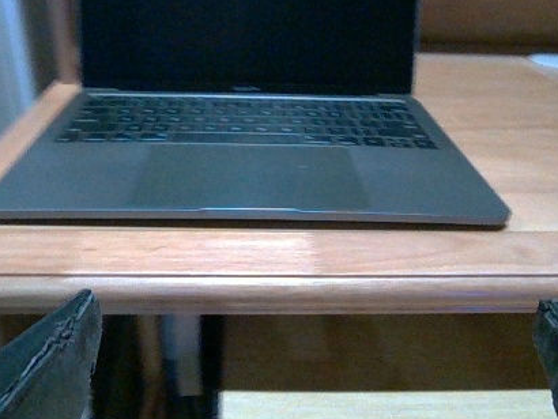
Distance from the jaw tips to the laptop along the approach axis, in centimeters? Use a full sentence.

The along-axis distance from the fingertips to the laptop works out to 25.8 cm.

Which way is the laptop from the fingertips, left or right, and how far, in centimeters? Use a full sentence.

With respect to the gripper tips, the lateral displacement of the laptop is 2.5 cm to the left.

